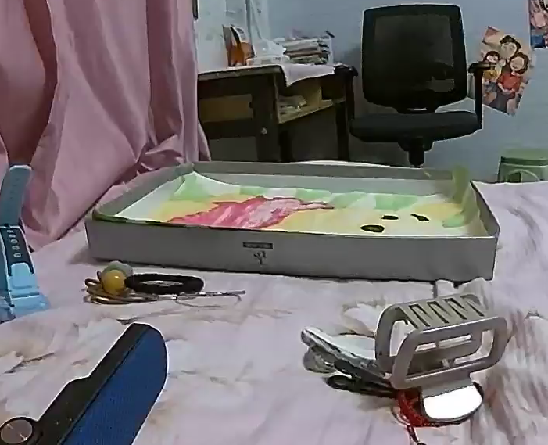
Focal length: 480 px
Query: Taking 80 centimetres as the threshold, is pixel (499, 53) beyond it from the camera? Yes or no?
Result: Yes
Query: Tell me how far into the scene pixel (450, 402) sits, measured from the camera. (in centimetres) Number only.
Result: 20.9
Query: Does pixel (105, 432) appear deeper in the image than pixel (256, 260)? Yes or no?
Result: No
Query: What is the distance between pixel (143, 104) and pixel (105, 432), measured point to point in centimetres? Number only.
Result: 106.6
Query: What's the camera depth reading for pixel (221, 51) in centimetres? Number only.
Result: 179.4
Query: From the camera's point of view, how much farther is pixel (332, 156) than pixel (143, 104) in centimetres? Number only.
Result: 128.7
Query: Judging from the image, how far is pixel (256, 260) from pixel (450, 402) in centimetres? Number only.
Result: 19.5
